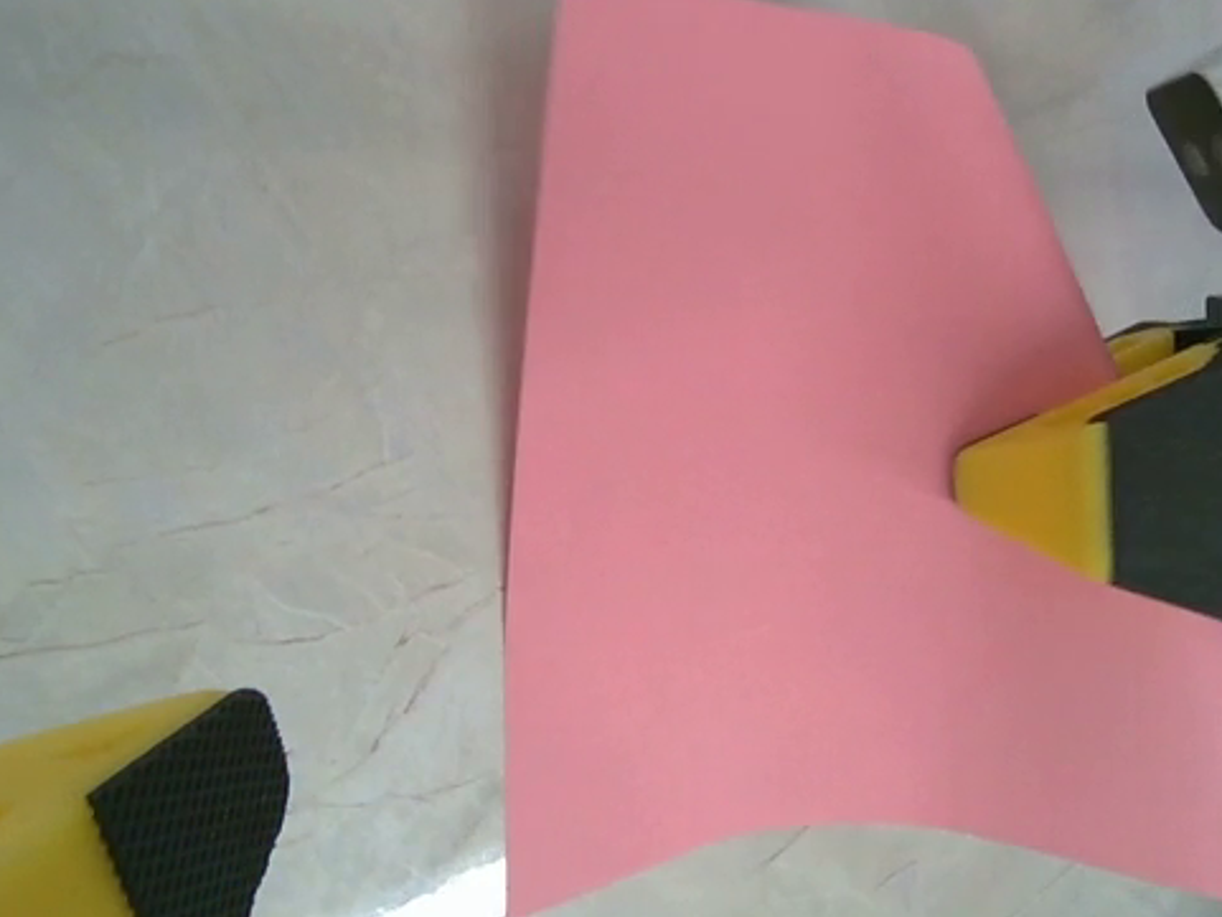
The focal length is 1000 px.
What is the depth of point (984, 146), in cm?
23.0
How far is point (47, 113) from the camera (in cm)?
14.9
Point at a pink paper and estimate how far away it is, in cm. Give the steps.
Pixel: (806, 288)
Opposite edges: (873, 25), (884, 822)
Apparent size = sqrt((884 - 873)^2 + (822 - 25)^2) = 797 px
Physical size ≈ 18.9 cm
Depth = focal length * physical size / apparent size = 1000 * 18.9 / 797 = 23.7 cm
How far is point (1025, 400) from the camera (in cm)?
23.2
